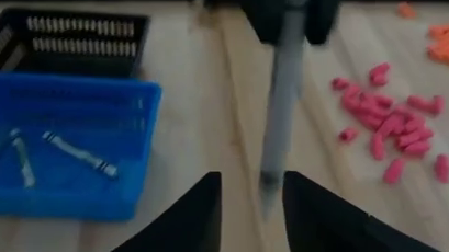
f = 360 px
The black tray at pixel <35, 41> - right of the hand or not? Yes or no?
no
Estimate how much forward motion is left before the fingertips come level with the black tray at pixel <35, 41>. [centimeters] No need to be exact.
Approximately 30 cm.
